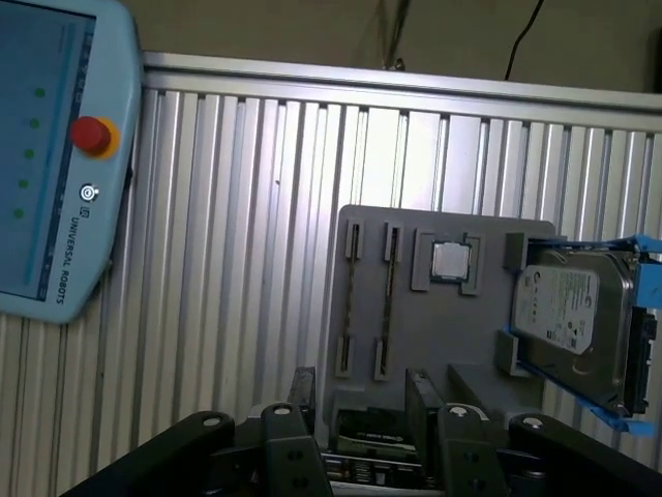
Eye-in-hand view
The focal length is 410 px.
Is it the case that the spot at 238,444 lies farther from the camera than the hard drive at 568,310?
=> no
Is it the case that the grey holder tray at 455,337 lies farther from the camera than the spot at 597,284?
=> yes
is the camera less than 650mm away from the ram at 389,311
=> yes
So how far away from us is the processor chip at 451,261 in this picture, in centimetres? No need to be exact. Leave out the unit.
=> 38
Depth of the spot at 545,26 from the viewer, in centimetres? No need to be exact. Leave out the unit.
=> 108
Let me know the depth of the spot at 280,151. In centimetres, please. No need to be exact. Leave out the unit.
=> 40
